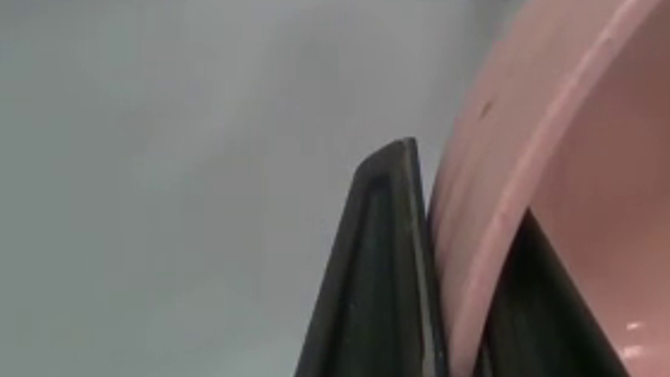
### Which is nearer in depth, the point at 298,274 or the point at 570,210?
The closer one is the point at 570,210.

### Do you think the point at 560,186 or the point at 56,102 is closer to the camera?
I'd say the point at 560,186.

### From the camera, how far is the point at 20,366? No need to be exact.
19 cm, roughly.

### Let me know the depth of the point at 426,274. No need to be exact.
Close to 9 cm.

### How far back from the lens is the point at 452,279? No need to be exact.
Depth: 8 cm.

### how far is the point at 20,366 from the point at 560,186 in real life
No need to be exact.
Around 13 cm.

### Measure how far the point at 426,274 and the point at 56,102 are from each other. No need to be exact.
About 10 cm apart.

